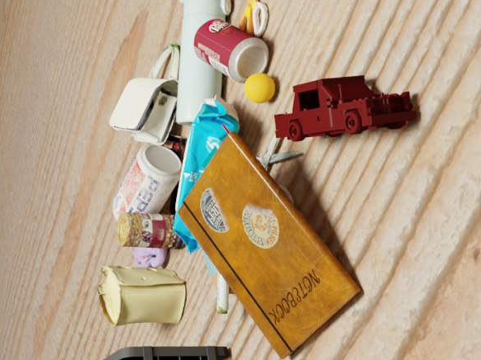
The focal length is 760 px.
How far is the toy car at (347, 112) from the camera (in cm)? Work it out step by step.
Opposite edges: (274, 118), (417, 102)
Physical span ≈ 15.4 cm
Apparent span = √((417 − 274)² + (118 − 102)²) = 144 px
Distance = focal length × physical span / apparent span = 760 × 15.4 / 144 = 81.3 cm
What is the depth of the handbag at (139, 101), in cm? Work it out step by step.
Opposite edges: (172, 44), (135, 141)
Physical span ≈ 17.7 cm
Apparent span = √((172 − 135)² + (141 − 44)²) = 104 px
Distance = focal length × physical span / apparent span = 760 × 17.7 / 104 = 129.3 cm
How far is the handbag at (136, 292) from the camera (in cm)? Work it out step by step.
Opposite edges: (98, 295), (186, 295)
Physical span ≈ 14.3 cm
Apparent span = 186 − 98 = 88 px
Distance = focal length × physical span / apparent span = 760 × 14.3 / 88 = 123.5 cm
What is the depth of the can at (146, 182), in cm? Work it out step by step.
Opposite edges: (156, 145), (115, 219)
Physical span ≈ 13.9 cm
Apparent span = √((156 − 115)² + (219 − 145)²) = 85 px
Distance = focal length × physical span / apparent span = 760 × 13.9 / 85 = 124.3 cm
